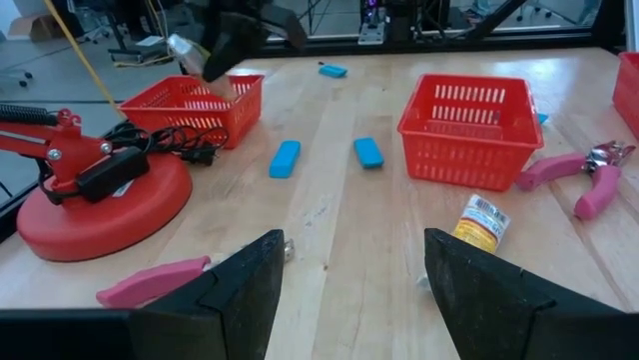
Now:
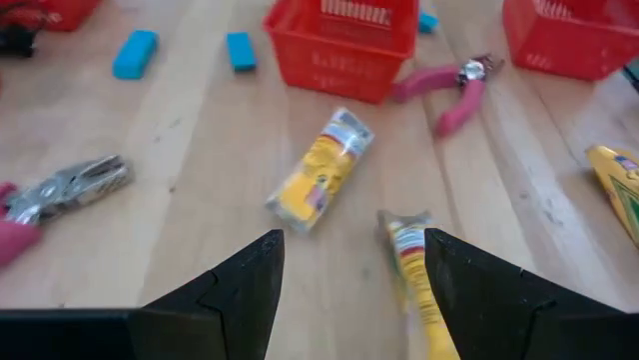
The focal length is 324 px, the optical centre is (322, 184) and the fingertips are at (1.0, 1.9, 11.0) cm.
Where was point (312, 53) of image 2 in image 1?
[437, 149]
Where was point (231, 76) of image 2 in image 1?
[362, 173]
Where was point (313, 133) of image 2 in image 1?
[444, 219]
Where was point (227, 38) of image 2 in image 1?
[354, 143]
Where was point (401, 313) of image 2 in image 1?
out of view
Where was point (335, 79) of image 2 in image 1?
[461, 171]
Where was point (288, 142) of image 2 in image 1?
[423, 227]
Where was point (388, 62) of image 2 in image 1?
[516, 152]
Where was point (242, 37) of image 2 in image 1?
[368, 141]
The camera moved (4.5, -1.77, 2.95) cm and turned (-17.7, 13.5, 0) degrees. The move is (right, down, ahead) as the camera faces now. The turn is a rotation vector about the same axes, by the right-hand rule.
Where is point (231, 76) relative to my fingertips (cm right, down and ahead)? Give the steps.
Same point in image 1: (362, 173)
Lens distortion: small
With the camera's turn undone = (362, 173) rotated by (17.7, -13.5, 0) degrees = (285, 68)
Shift in x = 285 - 231 = 54 px
Pixels from centre = 285 - 322 = -37 px
Depth = (focal length × move right - pixels from centre × move ahead) / shift = (324 × 4.5 - (-37) × 2.95) / 54 = (1458 - (-109.15)) / 54 = 1567.15 / 54 = 29.0 cm
Right of the camera = (x - centre x) × depth / focal length = (231 - 322) × 29.0 / 324 = -8.1 cm
Down from the camera = (y - centre y) × depth / focal length = (76 - 184) × 29.0 / 324 = -9.7 cm
Offset = (right, down, depth) - fingertips = (-8.1, -9.7, 29.0) - (1.0, 1.9, 11.0) = (-9.1, -11.6, 18.0) cm
Between the fingers? no
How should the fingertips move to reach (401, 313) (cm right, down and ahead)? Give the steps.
Same point in image 1: out of view, so can't triangulate
Depth ≈ 18.2 cm
Right of the camera = (x - centre x) × depth / focal length = (401 - 322) × 18.2 / 324 = 4.4 cm
Down from the camera = (y - centre y) × depth / focal length = (313 - 184) × 18.2 / 324 = 7.2 cm
Offset = (right, down, depth) - fingertips = (4.4, 7.2, 18.2) - (1.0, 1.9, 11.0) = (3.4, 5.3, 7.2) cm
Between the fingers? no
